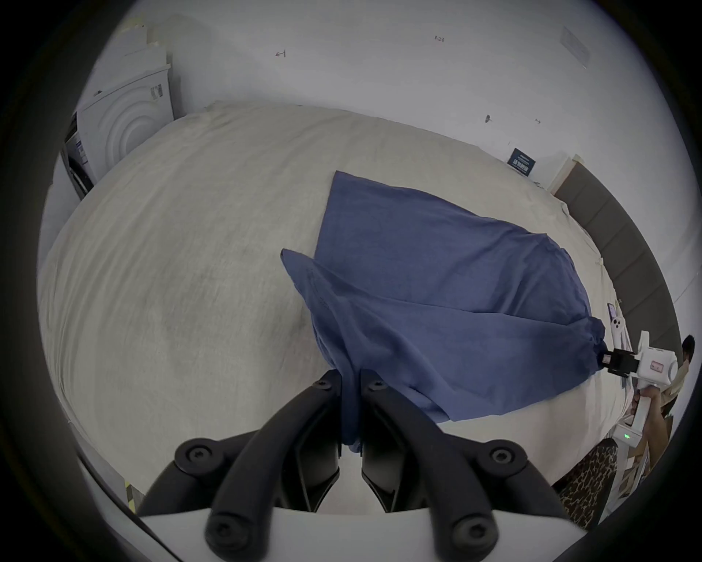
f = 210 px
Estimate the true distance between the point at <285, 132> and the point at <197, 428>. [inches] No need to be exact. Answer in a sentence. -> The Euclidean distance from the point at <285, 132> to the point at <197, 428> measures 23 in.
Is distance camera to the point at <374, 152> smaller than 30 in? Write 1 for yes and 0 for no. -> 1
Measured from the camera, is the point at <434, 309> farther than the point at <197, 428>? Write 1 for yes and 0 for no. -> 1
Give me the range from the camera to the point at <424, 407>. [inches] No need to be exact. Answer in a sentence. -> Relative to the camera, the point at <424, 407> sits at a depth of 6 in.
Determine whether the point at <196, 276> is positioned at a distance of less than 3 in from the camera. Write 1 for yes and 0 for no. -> 0
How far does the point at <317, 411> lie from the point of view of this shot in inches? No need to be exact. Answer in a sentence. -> The distance between the lens and the point at <317, 411> is 3 in.
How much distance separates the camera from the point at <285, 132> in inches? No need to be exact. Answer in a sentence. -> The estimated depth of the point at <285, 132> from the camera is 17 in.
